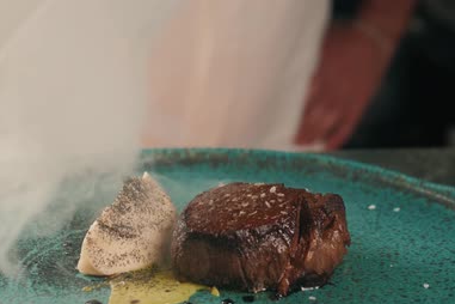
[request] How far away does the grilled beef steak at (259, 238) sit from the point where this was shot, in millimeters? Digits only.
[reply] 486
